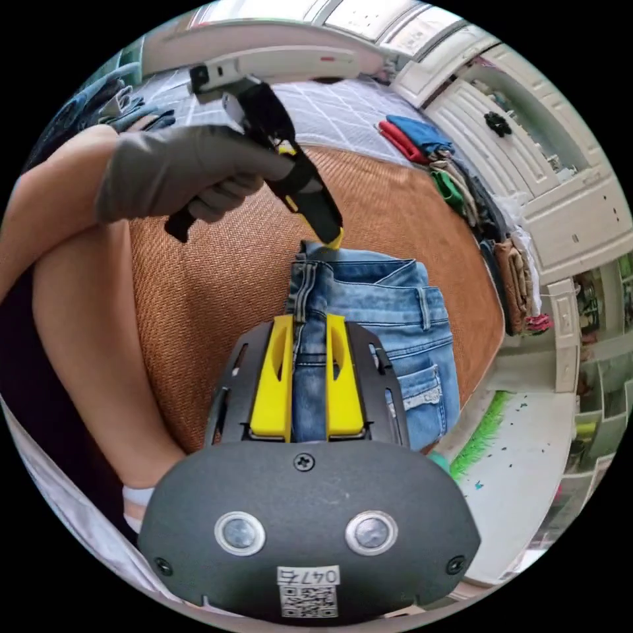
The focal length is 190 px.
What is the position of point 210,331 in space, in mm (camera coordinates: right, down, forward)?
(-107, 11, 164)

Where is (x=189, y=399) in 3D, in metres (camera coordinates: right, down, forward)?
(-0.125, 0.076, 0.144)

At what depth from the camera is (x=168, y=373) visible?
140 millimetres

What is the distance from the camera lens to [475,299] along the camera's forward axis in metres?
0.379

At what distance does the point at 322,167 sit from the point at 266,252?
213 mm

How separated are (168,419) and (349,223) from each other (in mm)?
338

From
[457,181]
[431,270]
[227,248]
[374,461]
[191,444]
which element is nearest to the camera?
[374,461]

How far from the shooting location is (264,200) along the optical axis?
0.212 metres

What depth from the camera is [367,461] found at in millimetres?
44

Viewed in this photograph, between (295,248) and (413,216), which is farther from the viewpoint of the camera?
(413,216)

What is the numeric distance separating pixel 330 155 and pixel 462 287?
41.2cm

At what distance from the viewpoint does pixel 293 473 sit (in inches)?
1.63

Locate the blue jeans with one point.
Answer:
(389, 330)

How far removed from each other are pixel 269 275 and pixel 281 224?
7.4cm

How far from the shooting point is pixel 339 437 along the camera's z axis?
0.059 m

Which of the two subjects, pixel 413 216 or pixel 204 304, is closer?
pixel 204 304

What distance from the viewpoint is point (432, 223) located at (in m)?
0.360

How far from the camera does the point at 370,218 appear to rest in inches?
10.94
